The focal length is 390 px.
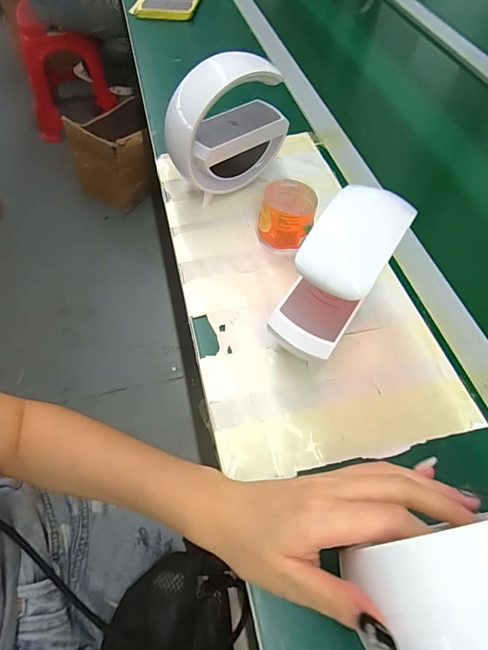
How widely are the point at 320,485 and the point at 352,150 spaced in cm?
48.1

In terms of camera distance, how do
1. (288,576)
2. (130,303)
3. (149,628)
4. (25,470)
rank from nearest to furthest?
(288,576) → (25,470) → (149,628) → (130,303)

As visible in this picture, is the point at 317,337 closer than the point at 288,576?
No

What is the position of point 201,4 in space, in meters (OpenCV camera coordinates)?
(-0.090, -0.696, 0.760)

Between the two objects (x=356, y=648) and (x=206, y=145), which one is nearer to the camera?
(x=356, y=648)

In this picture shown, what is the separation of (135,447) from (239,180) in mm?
332

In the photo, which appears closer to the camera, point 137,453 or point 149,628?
point 137,453

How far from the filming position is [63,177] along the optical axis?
4.671ft

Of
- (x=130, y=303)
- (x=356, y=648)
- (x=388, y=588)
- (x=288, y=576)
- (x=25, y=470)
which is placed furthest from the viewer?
(x=130, y=303)

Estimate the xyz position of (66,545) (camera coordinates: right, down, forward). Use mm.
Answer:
(-187, 226, 417)

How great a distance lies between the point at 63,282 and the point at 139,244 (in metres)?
0.287

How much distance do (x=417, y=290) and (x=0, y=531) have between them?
0.482m

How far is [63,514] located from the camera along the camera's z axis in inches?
17.07

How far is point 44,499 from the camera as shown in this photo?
432mm

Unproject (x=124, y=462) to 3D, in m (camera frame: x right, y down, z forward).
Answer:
(-0.097, 0.107, 0.317)

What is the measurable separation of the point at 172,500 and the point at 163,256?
3.638ft

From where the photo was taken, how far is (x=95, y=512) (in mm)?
441

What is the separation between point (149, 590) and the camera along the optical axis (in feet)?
1.336

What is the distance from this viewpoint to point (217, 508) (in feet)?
0.903

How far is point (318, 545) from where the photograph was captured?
0.776 feet

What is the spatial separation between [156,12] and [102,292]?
79.0 centimetres

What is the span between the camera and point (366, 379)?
15.48 inches

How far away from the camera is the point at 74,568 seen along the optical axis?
0.418 metres
